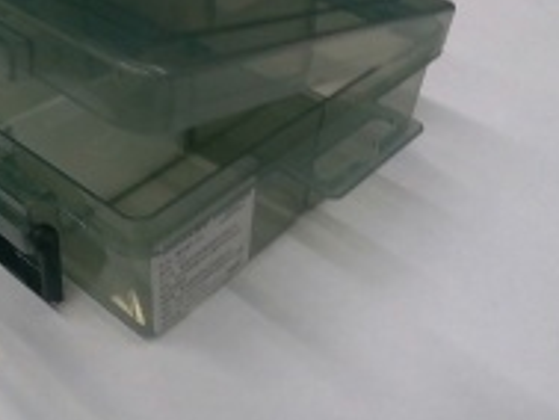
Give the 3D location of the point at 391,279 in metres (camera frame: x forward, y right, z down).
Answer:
(0.180, 0.030, 0.019)

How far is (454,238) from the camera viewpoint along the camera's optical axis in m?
0.194

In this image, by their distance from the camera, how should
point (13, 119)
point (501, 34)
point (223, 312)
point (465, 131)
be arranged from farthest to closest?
point (501, 34) → point (465, 131) → point (13, 119) → point (223, 312)

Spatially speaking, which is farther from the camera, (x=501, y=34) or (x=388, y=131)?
(x=501, y=34)

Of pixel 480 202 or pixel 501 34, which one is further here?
pixel 501 34

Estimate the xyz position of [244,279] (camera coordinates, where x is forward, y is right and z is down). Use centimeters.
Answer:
(17.4, -1.0, 1.9)

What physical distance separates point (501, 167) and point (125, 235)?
0.143m

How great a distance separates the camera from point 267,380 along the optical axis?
151 mm

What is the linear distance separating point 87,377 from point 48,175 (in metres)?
0.048

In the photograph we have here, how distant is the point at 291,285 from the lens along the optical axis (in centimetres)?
17.4

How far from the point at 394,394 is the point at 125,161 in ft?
0.354

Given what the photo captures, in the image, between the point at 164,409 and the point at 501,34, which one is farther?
the point at 501,34

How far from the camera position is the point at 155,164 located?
0.202m

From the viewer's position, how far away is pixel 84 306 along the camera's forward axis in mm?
160

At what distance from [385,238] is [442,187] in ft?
0.107

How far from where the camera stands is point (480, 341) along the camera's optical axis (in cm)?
16.6

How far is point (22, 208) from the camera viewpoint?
5.36 inches

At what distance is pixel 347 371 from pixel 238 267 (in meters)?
0.040

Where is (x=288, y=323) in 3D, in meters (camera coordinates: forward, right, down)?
(0.164, 0.002, 0.029)

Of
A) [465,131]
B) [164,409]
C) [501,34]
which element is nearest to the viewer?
[164,409]

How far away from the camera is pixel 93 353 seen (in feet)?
0.494

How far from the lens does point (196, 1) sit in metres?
0.250

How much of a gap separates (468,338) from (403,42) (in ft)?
0.271
